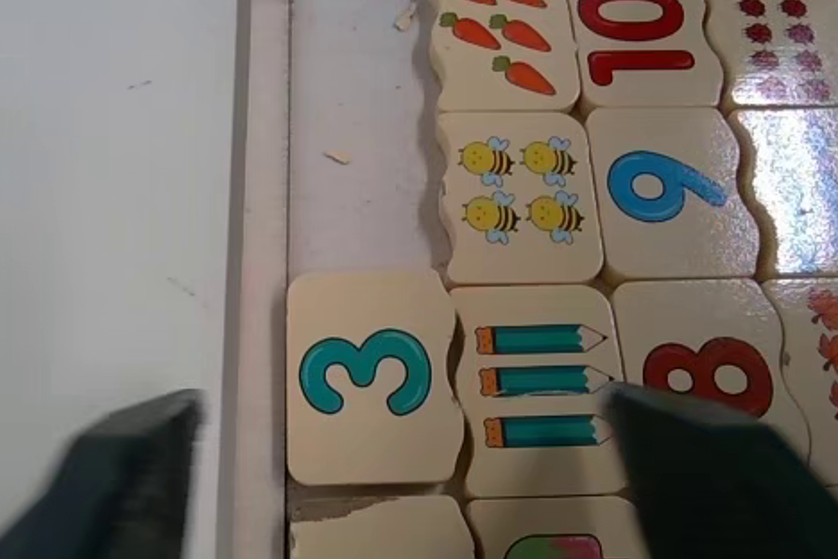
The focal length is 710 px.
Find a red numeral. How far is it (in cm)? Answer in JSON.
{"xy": [718, 353], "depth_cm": 11.6}
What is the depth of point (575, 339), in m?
0.117
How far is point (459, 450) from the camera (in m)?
0.112
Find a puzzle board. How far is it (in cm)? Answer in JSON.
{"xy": [360, 215], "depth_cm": 12.9}
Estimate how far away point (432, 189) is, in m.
0.129
